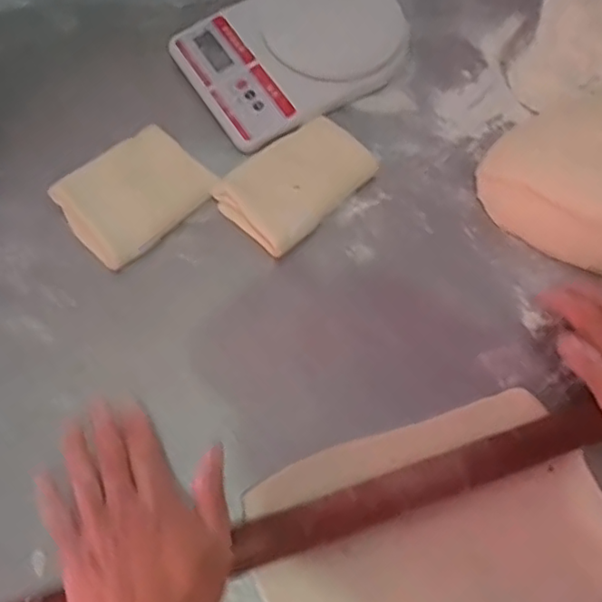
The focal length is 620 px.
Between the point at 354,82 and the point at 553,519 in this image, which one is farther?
the point at 354,82

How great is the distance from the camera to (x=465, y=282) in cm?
52.6

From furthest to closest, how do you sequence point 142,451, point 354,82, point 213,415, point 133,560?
point 354,82 → point 213,415 → point 142,451 → point 133,560

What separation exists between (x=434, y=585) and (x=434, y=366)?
16.2 centimetres

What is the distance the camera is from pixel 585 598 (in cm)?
41.0

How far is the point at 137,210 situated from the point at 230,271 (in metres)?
0.092

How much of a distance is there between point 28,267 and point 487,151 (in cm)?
42.1

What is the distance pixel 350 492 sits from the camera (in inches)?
16.25

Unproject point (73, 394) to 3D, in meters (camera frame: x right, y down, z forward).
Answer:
(-0.170, 0.070, 0.461)

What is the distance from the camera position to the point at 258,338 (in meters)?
0.496

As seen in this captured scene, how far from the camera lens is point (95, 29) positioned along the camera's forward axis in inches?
25.57

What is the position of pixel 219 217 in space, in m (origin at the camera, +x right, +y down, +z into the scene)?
(-0.071, -0.073, 0.536)

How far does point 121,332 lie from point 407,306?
234 millimetres

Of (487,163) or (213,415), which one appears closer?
(213,415)

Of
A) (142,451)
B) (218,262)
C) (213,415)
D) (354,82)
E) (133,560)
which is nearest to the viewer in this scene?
(133,560)

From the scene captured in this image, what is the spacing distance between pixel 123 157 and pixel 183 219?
0.236 feet

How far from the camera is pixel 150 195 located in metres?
0.516

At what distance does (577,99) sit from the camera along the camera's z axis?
1.999 feet

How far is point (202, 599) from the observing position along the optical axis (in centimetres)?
35.0

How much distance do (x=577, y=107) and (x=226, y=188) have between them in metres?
0.346

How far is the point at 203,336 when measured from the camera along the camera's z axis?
49.0cm

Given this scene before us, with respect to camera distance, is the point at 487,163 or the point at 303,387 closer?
the point at 303,387

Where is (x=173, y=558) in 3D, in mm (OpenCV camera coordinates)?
(-74, 150, 358)
